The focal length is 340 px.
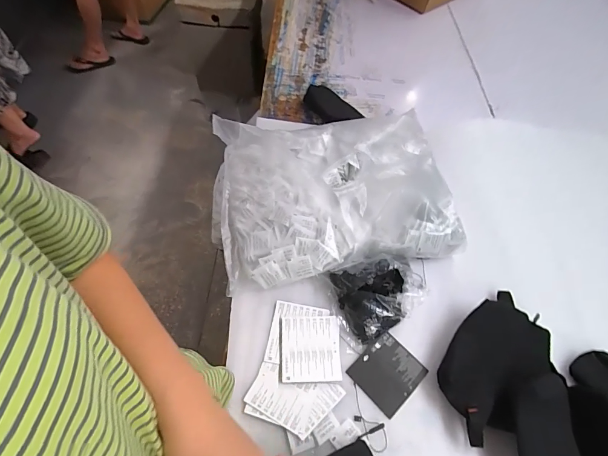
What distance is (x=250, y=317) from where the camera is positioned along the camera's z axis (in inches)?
22.25

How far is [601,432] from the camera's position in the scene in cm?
45.7

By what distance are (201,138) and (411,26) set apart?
113.8 centimetres

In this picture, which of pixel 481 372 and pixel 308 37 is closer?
pixel 481 372

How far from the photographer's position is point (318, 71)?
39.01 inches

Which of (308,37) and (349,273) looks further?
(308,37)

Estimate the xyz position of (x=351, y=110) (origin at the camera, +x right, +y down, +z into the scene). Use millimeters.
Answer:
(120, -294, 858)

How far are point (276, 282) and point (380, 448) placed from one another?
0.283m

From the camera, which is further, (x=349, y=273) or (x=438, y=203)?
(x=438, y=203)

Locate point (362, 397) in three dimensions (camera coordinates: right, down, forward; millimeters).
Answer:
(87, 254, 511)

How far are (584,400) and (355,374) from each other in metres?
0.316

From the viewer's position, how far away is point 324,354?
0.535 meters

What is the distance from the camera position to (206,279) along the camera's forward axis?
4.643 ft

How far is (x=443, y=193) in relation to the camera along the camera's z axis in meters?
0.637

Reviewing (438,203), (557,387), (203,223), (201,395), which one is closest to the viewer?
(201,395)

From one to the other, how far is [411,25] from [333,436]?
128.1 centimetres

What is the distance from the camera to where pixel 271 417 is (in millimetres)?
482

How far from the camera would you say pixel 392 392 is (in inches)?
20.21

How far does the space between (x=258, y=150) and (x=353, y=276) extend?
295 millimetres

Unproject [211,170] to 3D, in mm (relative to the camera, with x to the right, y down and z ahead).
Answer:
(-458, -282, 1685)

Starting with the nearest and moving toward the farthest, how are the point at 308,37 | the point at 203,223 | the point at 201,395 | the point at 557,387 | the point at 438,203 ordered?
the point at 201,395
the point at 557,387
the point at 438,203
the point at 308,37
the point at 203,223

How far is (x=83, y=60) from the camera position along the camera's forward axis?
2.121m

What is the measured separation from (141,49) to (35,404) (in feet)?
8.822
